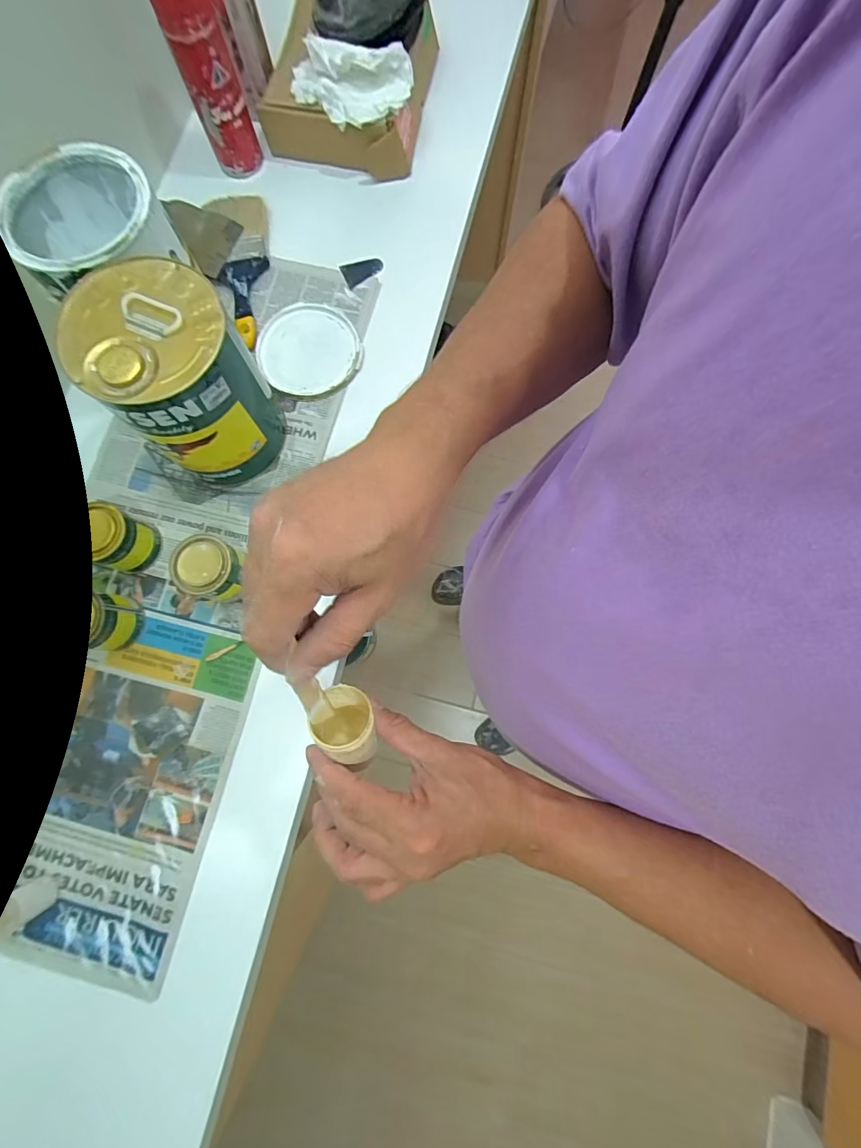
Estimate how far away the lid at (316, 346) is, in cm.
65.4
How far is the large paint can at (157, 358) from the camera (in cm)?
52.6
